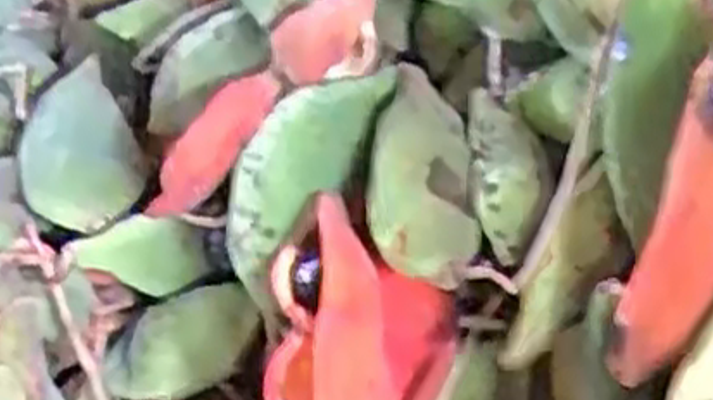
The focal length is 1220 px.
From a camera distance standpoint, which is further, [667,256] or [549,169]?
[549,169]

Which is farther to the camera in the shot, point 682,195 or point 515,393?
point 515,393

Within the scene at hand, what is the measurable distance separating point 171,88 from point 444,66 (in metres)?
0.114

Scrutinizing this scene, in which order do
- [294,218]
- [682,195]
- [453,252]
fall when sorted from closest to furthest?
[682,195] → [453,252] → [294,218]

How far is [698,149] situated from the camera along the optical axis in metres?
0.342

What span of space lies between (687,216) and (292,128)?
15.3 cm

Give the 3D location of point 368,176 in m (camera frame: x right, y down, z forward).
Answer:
(0.004, -0.008, 0.433)

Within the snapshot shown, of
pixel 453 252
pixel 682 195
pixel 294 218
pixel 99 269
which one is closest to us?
pixel 682 195

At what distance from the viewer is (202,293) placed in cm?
47.9

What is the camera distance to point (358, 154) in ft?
1.431

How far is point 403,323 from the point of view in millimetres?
424

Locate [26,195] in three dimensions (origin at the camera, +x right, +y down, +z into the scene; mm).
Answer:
(-135, -2, 500)

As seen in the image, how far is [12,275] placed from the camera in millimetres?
454

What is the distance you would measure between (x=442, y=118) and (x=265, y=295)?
9.0 cm

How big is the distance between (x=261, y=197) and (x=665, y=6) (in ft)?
0.507

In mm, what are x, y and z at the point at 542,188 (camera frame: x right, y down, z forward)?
(61, -4, 402)

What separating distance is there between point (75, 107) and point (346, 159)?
157 millimetres

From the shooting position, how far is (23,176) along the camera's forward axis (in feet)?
1.651

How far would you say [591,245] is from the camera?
14.95 inches

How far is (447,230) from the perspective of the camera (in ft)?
1.305

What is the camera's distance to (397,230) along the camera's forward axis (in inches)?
15.69

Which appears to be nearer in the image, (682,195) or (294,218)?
(682,195)

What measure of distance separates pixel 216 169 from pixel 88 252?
63mm
